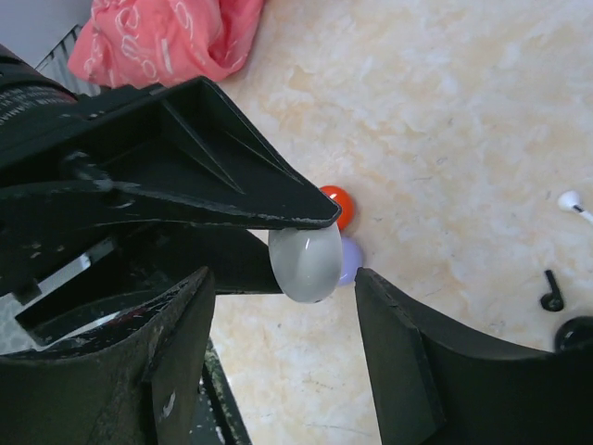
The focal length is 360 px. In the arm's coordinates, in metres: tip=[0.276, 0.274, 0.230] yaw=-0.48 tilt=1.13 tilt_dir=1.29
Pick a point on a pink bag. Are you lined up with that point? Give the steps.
Pink bag: at (139, 44)
Where the gripper would land if it went straight down: (287, 274)
Error right in the picture: about -0.268 m
Error up in the picture: about 0.304 m
Picture right, in the arm's axes = (cos(yaw), sin(yaw)) = (cos(-0.48), sin(-0.48)) = (0.887, -0.462)
Picture up, in the arm's axes = (-sin(yaw), cos(yaw)) = (0.462, 0.887)
Move = error right * picture right + error up * picture up = -0.268 * (0.887, -0.462) + 0.304 * (0.462, 0.887) = (-0.097, 0.393) m
Target = tip + move = (0.276, 0.274) + (-0.097, 0.393) = (0.179, 0.667) m
Distance to move = sqrt((-0.097)^2 + 0.393^2) = 0.405 m
Lined up (within 0.02 m)? 0.405 >= 0.02, so no
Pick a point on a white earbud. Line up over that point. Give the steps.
White earbud: at (569, 201)
Where the gripper would land if it went straight down: (287, 274)
Error right in the picture: about 0.156 m
Error up in the picture: about 0.068 m
Picture right, in the arm's axes = (cos(yaw), sin(yaw)) = (cos(-0.48), sin(-0.48)) = (0.887, -0.462)
Picture up, in the arm's axes = (-sin(yaw), cos(yaw)) = (0.462, 0.887)
Move = error right * picture right + error up * picture up = 0.156 * (0.887, -0.462) + 0.068 * (0.462, 0.887) = (0.170, -0.012) m
Target = tip + move = (0.276, 0.274) + (0.170, -0.012) = (0.446, 0.262) m
Distance to move = sqrt(0.170^2 + (-0.012)^2) = 0.170 m
Lined up before the move (within 0.02 m)? 0.170 >= 0.02, so no
